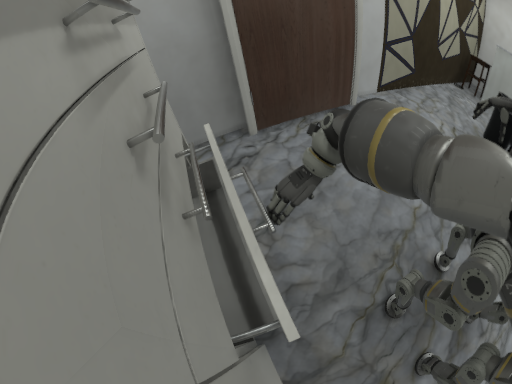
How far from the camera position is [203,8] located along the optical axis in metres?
0.67

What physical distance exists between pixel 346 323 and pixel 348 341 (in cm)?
6.9

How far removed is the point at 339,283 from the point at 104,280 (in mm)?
736

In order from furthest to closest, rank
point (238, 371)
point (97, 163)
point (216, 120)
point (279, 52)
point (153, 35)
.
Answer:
point (216, 120) → point (279, 52) → point (153, 35) → point (238, 371) → point (97, 163)

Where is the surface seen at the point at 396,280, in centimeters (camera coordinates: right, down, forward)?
(54.4, 34.2, 58.2)

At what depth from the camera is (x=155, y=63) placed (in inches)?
31.39

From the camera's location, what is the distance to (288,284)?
0.67 meters

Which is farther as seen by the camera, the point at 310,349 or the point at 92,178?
the point at 310,349

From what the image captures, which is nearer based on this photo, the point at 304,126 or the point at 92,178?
the point at 92,178

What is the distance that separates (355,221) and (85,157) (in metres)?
0.88

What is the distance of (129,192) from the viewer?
0.490ft

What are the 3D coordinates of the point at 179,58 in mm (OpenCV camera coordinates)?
(-404, -705, 832)

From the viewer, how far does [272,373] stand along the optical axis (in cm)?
32.4

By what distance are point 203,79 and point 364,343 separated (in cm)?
143.0

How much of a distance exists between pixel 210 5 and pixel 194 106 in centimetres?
60.6

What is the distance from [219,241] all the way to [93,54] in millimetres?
583

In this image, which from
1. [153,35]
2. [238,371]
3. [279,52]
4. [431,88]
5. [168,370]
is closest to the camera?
[168,370]

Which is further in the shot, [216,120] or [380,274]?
[216,120]

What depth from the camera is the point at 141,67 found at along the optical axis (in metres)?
0.29

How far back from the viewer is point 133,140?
171 millimetres

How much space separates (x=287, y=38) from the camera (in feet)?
2.77

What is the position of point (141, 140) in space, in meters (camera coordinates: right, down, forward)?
(-0.116, -0.052, 0.175)

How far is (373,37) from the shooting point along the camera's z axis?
1021 mm
